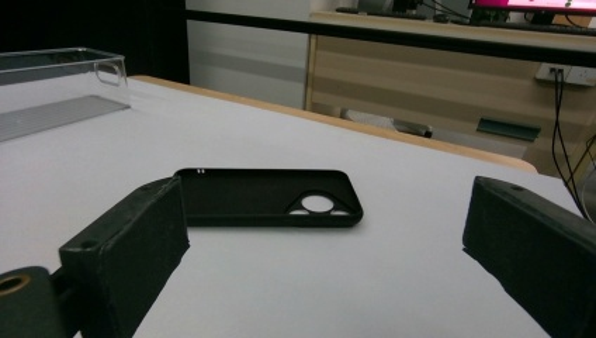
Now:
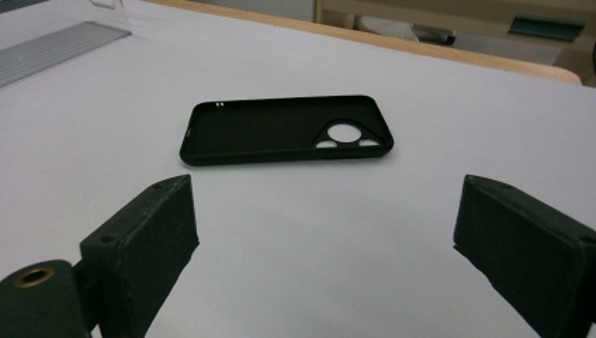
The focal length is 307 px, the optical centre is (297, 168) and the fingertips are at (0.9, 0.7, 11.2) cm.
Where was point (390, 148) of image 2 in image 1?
[359, 218]
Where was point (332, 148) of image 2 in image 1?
[304, 216]
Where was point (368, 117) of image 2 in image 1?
[341, 190]
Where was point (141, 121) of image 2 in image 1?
[121, 182]
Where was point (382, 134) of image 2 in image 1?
[353, 206]
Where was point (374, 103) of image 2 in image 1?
[347, 178]
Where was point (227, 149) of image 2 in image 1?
[200, 212]
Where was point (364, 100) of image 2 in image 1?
[338, 175]
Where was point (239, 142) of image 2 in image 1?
[214, 206]
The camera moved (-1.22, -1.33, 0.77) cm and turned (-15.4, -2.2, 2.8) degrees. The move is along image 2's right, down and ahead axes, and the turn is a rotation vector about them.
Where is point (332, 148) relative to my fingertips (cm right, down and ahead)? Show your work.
In image 1: (304, 216)
Lens distortion: small
With the camera's turn undone = (304, 216) rotated by (15.4, 2.2, -2.8) degrees = (316, 132)
Parallax in x = 316 - 332 = -16 px
Pixels from centre = 316 - 297 = 19 px
Depth = (focal length * move right - pixels from centre * move ahead) / parallax = (307 * (-1.22) - 19 * 0.77) / (-16) = (-374.54 - 14.63) / (-16) = -389.17 / (-16) = 24.3 cm
Right of the camera = (x - centre x) * depth / focal length = (332 - 297) * 24.3 / 307 = 2.8 cm
Down from the camera = (y - centre y) * depth / focal length = (148 - 168) * 24.3 / 307 = -1.6 cm
Offset = (right, down, depth) - fingertips = (2.8, -1.6, 24.3) - (0.9, 0.7, 11.2) = (1.9, -2.3, 13.1) cm
Would the fingertips close on that exact spot? no
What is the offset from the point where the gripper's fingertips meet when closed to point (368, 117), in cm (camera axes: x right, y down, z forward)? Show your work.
In image 1: (341, 190)
Lens distortion: small
With the camera's turn undone = (341, 190) rotated by (15.4, 2.2, -2.8) degrees = (353, 104)
Parallax in x = 353 - 368 = -15 px
Pixels from centre = 353 - 297 = 56 px
Depth = (focal length * move right - pixels from centre * move ahead) / parallax = (307 * (-1.22) - 56 * 0.77) / (-15) = (-374.54 - 43.12) / (-15) = -417.66 / (-15) = 27.8 cm
Right of the camera = (x - centre x) * depth / focal length = (368 - 297) * 27.8 / 307 = 6.4 cm
Down from the camera = (y - centre y) * depth / focal length = (117 - 168) * 27.8 / 307 = -4.6 cm
Offset = (right, down, depth) - fingertips = (6.4, -4.6, 27.8) - (0.9, 0.7, 11.2) = (5.5, -5.3, 16.6) cm
Would the fingertips close on that exact spot? no
